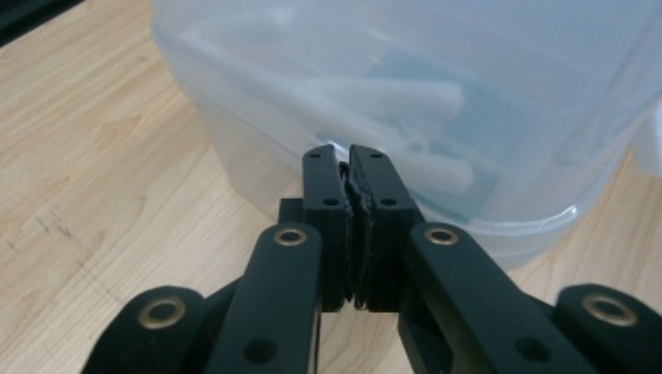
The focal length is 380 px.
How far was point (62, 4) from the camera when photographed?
1515mm

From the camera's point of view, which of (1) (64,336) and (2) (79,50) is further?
(2) (79,50)

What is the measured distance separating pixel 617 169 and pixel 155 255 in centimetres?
29.8

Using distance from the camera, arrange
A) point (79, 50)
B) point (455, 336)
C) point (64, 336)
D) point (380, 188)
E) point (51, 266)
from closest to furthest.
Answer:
point (455, 336)
point (380, 188)
point (64, 336)
point (51, 266)
point (79, 50)

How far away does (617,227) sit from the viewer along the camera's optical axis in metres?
0.23

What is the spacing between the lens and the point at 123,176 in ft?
0.83

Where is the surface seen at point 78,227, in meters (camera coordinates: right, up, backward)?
(-0.160, -0.026, -0.231)

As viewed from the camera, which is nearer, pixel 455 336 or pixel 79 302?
pixel 455 336

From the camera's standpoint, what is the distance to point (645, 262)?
220mm

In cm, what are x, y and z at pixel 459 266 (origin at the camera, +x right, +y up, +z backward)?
(2.2, -1.4, -6.8)

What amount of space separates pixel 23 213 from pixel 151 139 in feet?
0.31

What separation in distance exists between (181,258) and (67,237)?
7.7 cm

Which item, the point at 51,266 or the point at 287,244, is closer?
the point at 287,244

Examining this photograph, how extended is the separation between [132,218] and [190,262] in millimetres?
52

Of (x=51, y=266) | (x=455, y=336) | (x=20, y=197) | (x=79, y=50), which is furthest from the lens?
(x=79, y=50)

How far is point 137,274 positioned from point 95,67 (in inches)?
8.12

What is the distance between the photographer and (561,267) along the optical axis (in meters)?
0.22

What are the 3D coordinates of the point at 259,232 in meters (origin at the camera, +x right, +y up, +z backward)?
(-0.044, -0.028, -0.230)

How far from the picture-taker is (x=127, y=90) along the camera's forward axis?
0.987 ft

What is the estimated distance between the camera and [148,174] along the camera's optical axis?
25.4 centimetres

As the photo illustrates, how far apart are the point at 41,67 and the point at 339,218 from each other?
0.36 metres

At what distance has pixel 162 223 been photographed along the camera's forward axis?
233 mm

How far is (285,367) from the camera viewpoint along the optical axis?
0.05 meters
